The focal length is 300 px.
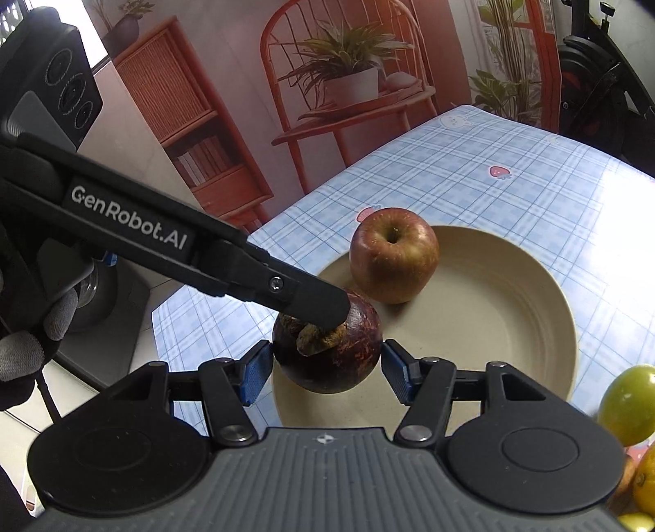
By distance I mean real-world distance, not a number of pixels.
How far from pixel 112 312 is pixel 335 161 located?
3.517 ft

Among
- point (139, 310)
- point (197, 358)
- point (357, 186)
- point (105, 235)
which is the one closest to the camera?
point (105, 235)

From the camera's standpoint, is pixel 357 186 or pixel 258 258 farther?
pixel 357 186

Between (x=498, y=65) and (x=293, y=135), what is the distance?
627mm

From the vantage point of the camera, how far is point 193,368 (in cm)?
25.5

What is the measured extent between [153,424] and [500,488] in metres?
0.07

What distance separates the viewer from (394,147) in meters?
0.40

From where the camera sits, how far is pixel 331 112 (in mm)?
704

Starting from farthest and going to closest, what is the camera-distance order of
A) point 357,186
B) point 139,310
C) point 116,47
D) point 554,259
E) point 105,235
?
point 139,310, point 116,47, point 357,186, point 554,259, point 105,235

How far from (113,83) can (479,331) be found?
1.08m

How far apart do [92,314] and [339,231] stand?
1.14 m

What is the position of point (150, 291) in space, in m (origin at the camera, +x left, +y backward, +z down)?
(0.871, -1.361, 0.113)

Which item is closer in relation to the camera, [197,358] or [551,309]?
[551,309]

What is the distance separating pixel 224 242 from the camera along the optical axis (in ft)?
0.27

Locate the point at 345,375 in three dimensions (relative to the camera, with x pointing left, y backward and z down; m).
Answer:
(-0.009, -0.124, 0.045)

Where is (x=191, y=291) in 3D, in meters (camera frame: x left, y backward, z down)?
(0.157, -0.340, 0.027)

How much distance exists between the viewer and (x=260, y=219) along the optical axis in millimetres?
877

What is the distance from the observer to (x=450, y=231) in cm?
21.3

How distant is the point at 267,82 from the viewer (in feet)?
2.06

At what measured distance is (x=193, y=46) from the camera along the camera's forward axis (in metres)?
0.53

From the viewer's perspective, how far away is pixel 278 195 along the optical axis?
839 millimetres

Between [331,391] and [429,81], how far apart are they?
81.0cm

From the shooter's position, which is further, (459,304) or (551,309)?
(459,304)
